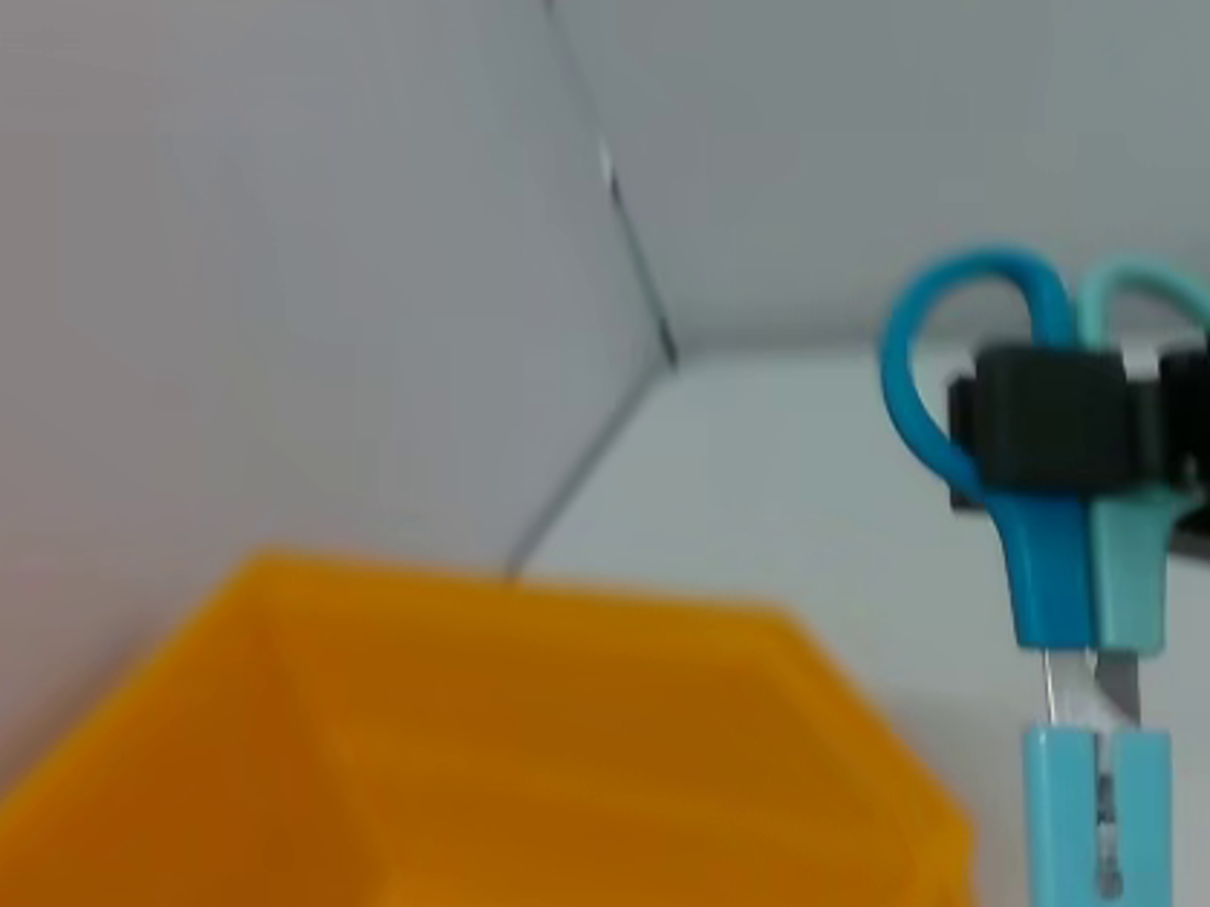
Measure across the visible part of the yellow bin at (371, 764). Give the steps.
Real size ≈ 22.9 cm
Edges: (47, 761), (913, 761)
Size in pixels = 913 − 47 = 866 px
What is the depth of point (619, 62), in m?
0.756
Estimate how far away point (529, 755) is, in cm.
48.2
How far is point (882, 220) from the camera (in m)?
0.744
